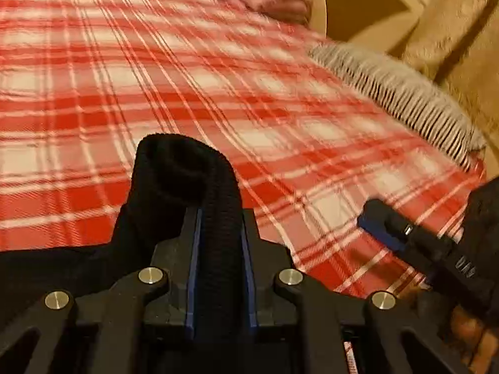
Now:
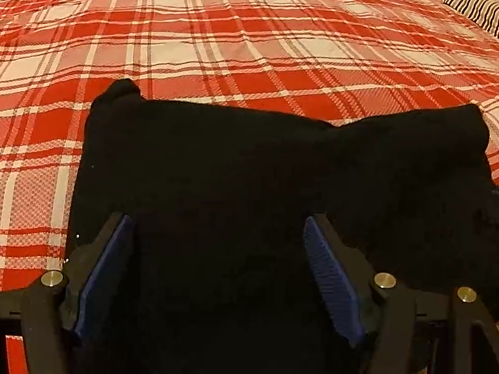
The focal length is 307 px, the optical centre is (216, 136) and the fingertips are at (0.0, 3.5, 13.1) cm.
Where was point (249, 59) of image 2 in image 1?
[83, 167]
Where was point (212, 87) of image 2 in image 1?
[49, 204]
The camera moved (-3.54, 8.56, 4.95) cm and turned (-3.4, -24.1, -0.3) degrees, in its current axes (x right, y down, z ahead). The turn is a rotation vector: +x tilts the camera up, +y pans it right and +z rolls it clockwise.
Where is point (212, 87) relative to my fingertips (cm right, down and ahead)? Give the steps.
Match in image 1: (49, 204)
Lens distortion: too large to triangulate
Depth ≈ 24.1 cm
Right of the camera = (x − centre x) × depth / focal length = (212 − 216) × 24.1 / 307 = -0.3 cm
Down from the camera = (y − centre y) × depth / focal length = (87 − 136) × 24.1 / 307 = -3.8 cm
Offset = (right, down, depth) − fingertips = (-0.3, -3.8, 24.1) − (0.0, 3.5, 13.1) = (-0.3, -7.3, 11.0) cm
Is that point where the fingertips would close? no
